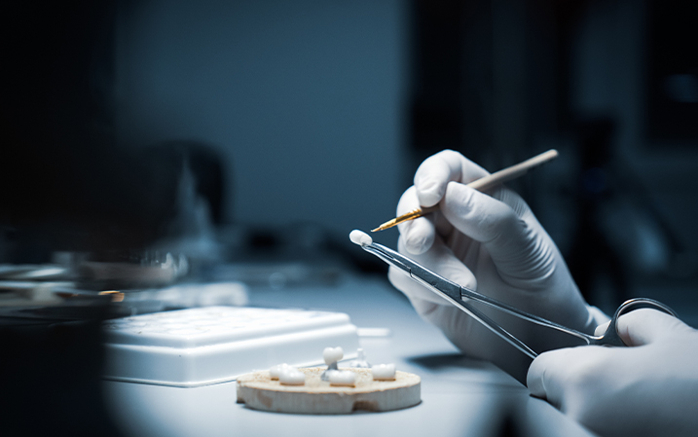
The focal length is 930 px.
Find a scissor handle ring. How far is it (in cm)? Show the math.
Pixel: (626, 309)
Edge pixels: (604, 335), (657, 301)
Apparent size = sqrt((657 - 604)^2 + (335 - 301)^2) = 63 px
Physical size: about 2.8 cm
Distance from the camera = focal length * physical size / apparent size = 930 * 2.8 / 63 = 41.3 cm
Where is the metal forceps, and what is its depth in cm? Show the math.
Pixel: (487, 321)
Edge pixels: (361, 245), (674, 315)
Apparent size = sqrt((674 - 361)^2 + (315 - 245)^2) = 321 px
Physical size: about 14.2 cm
Distance from the camera = focal length * physical size / apparent size = 930 * 14.2 / 321 = 41.1 cm
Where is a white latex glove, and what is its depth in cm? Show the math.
Pixel: (486, 263)
Edge pixels: (418, 169), (550, 346)
Apparent size = sqrt((550 - 418)^2 + (346 - 169)^2) = 221 px
Physical size: about 11.6 cm
Distance from the camera = focal length * physical size / apparent size = 930 * 11.6 / 221 = 48.8 cm
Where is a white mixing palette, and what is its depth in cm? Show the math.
Pixel: (220, 344)
Edge pixels: (107, 353), (354, 332)
Apparent size = sqrt((354 - 107)^2 + (353 - 332)^2) = 248 px
Physical size: about 11.1 cm
Distance from the camera = focal length * physical size / apparent size = 930 * 11.1 / 248 = 41.6 cm
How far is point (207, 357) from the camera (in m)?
0.398
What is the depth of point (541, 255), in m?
0.481
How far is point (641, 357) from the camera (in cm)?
36.0
